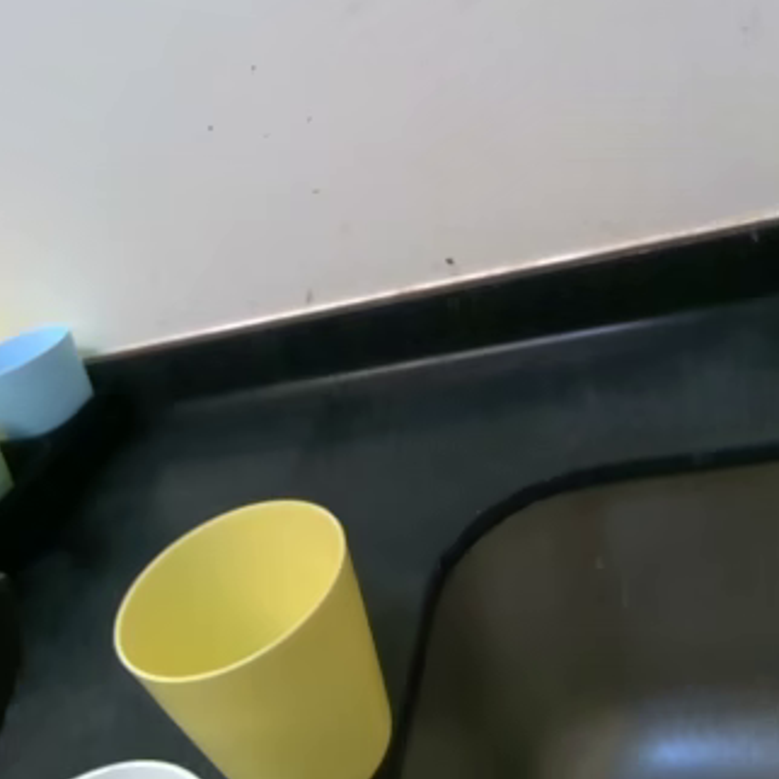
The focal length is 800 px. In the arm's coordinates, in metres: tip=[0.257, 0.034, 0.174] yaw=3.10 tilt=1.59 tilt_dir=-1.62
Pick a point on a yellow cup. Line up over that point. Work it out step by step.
Yellow cup: at (243, 622)
Going straight down, the gripper lands: below the picture
Offset right in the picture ≈ -0.100 m
Offset up in the picture ≈ 0.135 m
Picture right, in the arm's axes = (cos(yaw), sin(yaw)) = (cos(3.10), sin(3.10)) = (-0.999, 0.042)
Picture up, in the arm's axes = (-sin(yaw), cos(yaw)) = (-0.042, -0.999)
Move = offset right × picture right + offset up × picture up = -0.100 × (-0.999, 0.042) + 0.135 × (-0.042, -0.999) = (0.094, -0.139) m
Goal = tip + move = (0.257, 0.034) + (0.094, -0.139) = (0.351, -0.105) m
Length of the move = √(0.094² + (-0.139)²) = 0.168 m
Lined up to begin with (within 0.02 m)? 0.168 ≥ 0.02, so no
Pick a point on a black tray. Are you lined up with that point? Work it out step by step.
Black tray: at (54, 458)
Going straight down, the gripper lands: below the picture
Offset right in the picture ≈ -0.271 m
Offset up in the picture ≈ 0.324 m
Picture right, in the arm's axes = (cos(yaw), sin(yaw)) = (cos(3.10), sin(3.10)) = (-0.999, 0.042)
Picture up, in the arm's axes = (-sin(yaw), cos(yaw)) = (-0.042, -0.999)
Move = offset right × picture right + offset up × picture up = -0.271 × (-0.999, 0.042) + 0.324 × (-0.042, -0.999) = (0.257, -0.335) m
Goal = tip + move = (0.257, 0.034) + (0.257, -0.335) = (0.514, -0.301) m
Length of the move = √(0.257² + (-0.335)²) = 0.422 m
Lined up (within 0.02 m)? 0.422 ≥ 0.02, so no
